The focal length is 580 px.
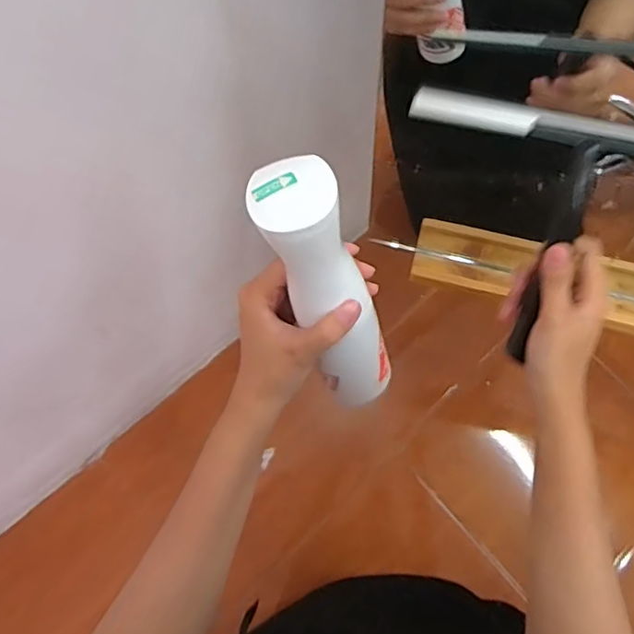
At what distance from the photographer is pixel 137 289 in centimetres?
79.3

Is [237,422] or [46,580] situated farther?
[46,580]

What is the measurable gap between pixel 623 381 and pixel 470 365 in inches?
13.40

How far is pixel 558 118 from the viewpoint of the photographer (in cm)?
37.6

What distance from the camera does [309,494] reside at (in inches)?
48.28

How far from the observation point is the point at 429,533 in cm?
115.7

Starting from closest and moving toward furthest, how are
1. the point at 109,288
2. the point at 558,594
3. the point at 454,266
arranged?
the point at 558,594 < the point at 454,266 < the point at 109,288

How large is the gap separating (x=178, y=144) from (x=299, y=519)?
33.14 inches

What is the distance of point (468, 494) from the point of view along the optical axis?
1.149 metres

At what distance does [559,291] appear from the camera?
1.305ft

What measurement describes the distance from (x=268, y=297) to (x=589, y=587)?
0.956 ft

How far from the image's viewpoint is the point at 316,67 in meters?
0.653

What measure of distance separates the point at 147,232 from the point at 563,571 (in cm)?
54.5

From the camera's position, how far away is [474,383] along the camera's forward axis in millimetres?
1173

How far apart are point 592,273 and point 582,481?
5.83 inches

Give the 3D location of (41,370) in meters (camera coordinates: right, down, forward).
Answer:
(-0.340, 0.064, 0.783)

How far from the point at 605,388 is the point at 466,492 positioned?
40.1cm

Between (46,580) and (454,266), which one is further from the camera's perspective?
(46,580)

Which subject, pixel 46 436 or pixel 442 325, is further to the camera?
pixel 442 325

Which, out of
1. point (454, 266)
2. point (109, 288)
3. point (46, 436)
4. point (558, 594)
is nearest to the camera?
point (558, 594)

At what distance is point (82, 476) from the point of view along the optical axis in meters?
1.129

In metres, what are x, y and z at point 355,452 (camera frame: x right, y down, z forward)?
(0.085, 0.279, 1.246)

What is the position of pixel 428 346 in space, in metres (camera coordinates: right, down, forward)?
(0.237, 0.061, 1.215)
